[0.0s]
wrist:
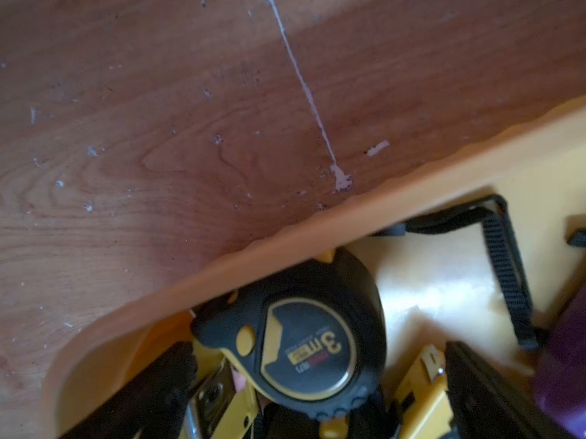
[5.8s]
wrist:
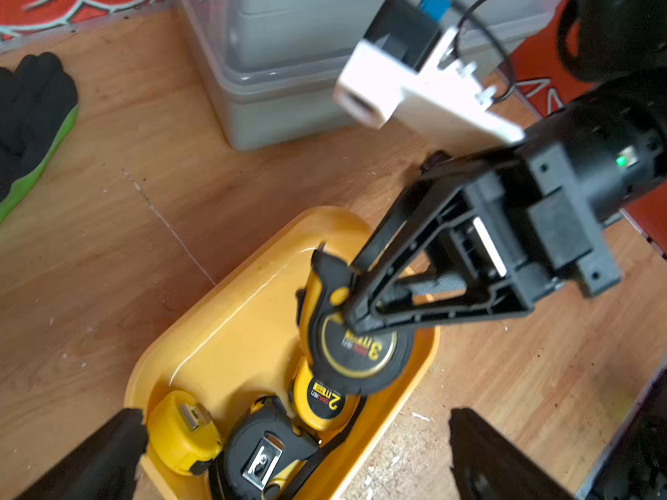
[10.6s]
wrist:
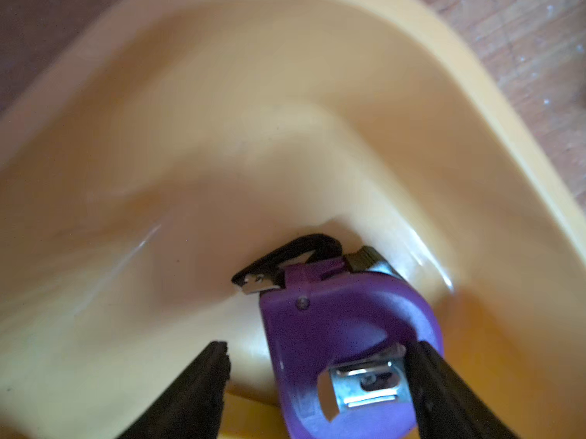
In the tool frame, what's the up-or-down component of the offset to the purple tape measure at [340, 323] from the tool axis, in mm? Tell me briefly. Moving 16 mm up aligns it.
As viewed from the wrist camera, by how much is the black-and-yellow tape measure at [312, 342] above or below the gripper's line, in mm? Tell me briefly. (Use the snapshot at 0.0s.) Moving 9 mm up aligns it.
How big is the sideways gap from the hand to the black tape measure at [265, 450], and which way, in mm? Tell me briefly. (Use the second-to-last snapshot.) 19 mm left, roughly.
